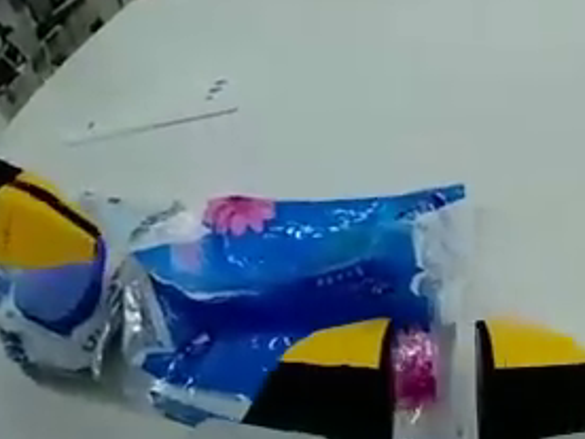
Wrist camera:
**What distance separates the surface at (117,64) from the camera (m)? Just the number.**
0.601

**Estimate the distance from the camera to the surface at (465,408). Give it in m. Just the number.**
0.118

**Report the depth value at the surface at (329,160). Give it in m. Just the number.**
0.229

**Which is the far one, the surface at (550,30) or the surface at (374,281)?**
surface at (550,30)

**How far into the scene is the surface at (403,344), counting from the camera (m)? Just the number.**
0.139

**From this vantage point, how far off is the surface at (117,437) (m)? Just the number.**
0.181

